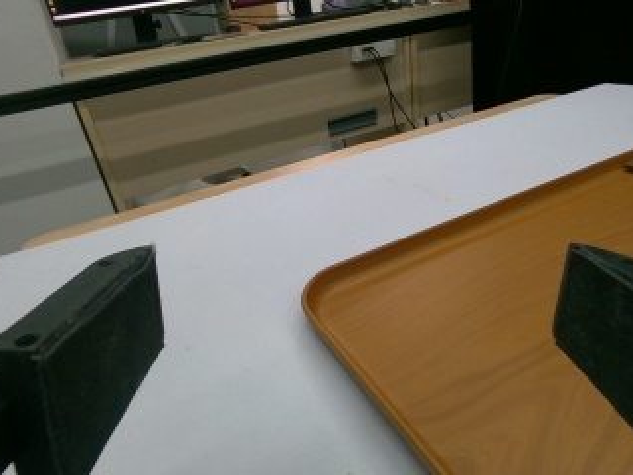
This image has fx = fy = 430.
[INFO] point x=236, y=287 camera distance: 28 cm.
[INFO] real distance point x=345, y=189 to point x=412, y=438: 28 cm.
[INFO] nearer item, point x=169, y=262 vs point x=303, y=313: Point x=303, y=313.
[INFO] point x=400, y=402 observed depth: 18 cm.
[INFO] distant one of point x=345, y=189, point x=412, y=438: Point x=345, y=189.
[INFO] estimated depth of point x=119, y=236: 38 cm.
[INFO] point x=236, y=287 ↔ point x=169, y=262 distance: 8 cm.
